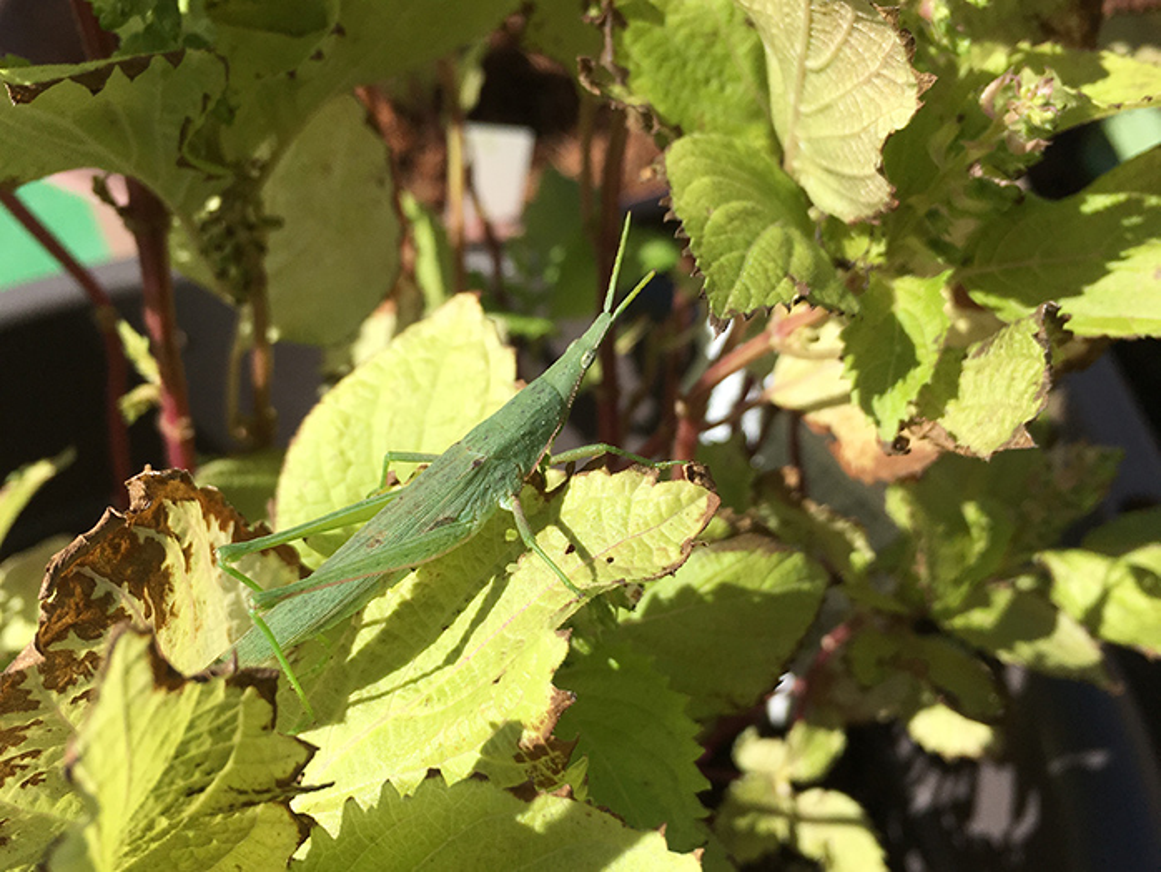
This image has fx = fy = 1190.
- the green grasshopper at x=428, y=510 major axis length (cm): 5.8
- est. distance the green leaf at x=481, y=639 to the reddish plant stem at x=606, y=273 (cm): 8.0
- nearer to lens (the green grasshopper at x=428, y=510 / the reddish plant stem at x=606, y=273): green grasshopper
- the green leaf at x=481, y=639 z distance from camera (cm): 10.4
